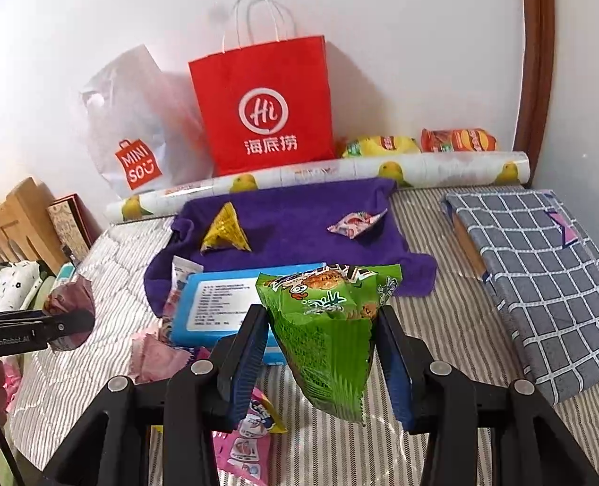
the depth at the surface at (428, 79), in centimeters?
48.8
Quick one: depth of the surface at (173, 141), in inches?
18.7
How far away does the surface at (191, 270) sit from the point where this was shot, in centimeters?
32.9
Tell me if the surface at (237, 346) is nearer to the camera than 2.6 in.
No.
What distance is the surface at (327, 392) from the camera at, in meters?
0.104
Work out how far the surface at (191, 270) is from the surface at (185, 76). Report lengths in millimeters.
431
